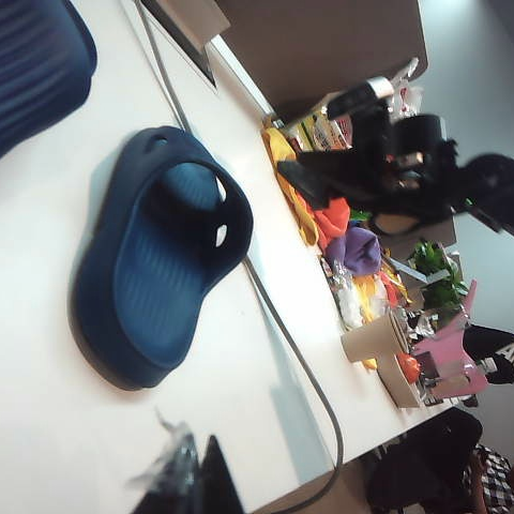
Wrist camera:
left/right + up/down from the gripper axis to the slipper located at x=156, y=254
5.6 centimeters left, 8.5 centimeters down.
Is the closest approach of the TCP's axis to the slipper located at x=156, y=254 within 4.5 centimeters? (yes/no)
No.
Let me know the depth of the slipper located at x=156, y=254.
About 34.4 centimeters.
